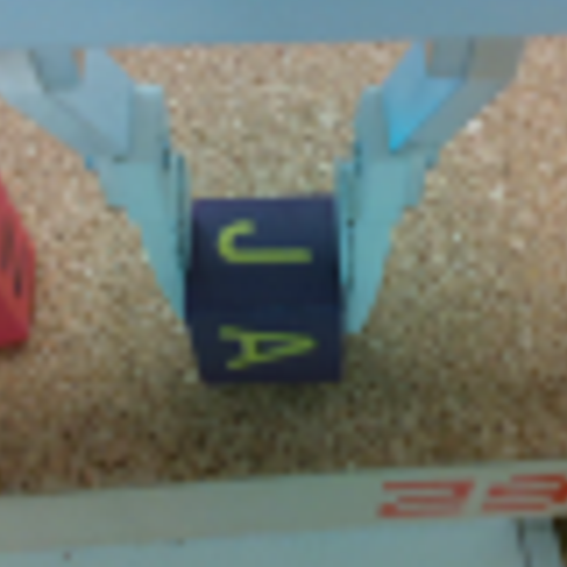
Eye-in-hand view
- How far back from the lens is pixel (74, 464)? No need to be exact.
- 191 mm
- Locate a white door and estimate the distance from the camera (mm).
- white door not visible
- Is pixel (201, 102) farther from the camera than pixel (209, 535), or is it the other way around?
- pixel (201, 102)
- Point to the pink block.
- (3, 265)
